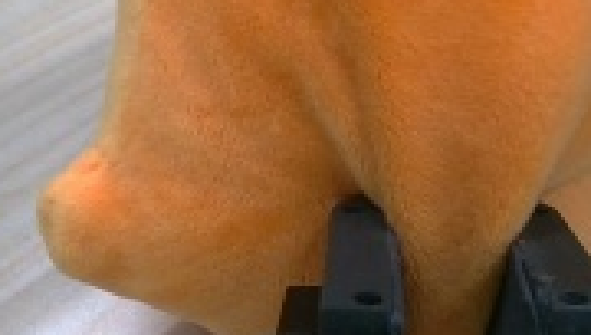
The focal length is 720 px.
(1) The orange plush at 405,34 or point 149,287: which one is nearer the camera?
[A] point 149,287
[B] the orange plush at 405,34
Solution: B
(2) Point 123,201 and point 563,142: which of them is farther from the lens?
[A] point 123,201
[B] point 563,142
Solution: A
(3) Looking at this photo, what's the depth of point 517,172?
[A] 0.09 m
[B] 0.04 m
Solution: A
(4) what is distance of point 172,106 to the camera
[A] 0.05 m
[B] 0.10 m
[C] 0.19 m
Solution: B
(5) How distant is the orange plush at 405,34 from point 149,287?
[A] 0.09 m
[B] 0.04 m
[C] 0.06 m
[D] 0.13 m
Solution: C
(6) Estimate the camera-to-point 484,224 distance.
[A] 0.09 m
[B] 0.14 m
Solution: A
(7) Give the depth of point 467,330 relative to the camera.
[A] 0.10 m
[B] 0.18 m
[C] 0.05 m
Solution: A
